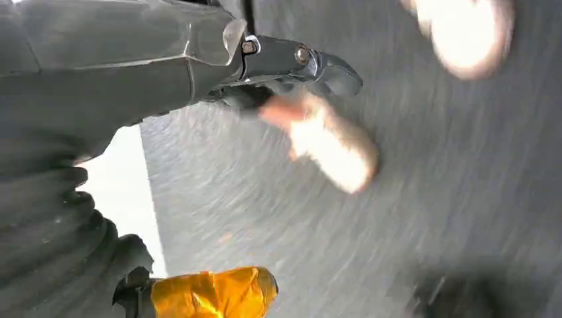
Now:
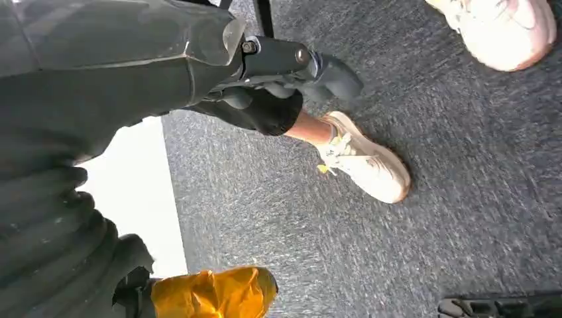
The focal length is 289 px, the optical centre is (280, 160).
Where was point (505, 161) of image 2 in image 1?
[463, 147]
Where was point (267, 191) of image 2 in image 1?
[239, 172]
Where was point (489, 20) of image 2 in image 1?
[456, 16]
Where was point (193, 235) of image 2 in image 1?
[161, 215]
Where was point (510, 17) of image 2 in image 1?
[475, 14]
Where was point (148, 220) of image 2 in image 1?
[114, 198]
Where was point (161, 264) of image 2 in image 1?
hidden
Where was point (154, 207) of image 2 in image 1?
[122, 184]
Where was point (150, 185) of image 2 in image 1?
[118, 162]
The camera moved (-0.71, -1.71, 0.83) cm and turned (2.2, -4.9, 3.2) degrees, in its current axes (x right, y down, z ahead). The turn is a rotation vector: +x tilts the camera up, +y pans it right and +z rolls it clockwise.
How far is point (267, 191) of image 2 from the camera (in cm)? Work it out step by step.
Match in image 1: (239, 172)
Lens distortion: small
Corrected for the turn = (239, 172) rotated by (-2.2, 4.9, -3.2) degrees = (265, 185)
Disparity in y = 185 − 191 = -6 px, too small to triangulate
Depth by eye ≈ 81.2 cm
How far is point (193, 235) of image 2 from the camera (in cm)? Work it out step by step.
Match in image 1: (161, 215)
Lens distortion: small
Corrected for the turn = (161, 215) rotated by (-2.2, 4.9, -3.2) degrees = (192, 230)
Disparity in y = 230 − 235 = -5 px, too small to triangulate
Depth by eye ≈ 112.8 cm
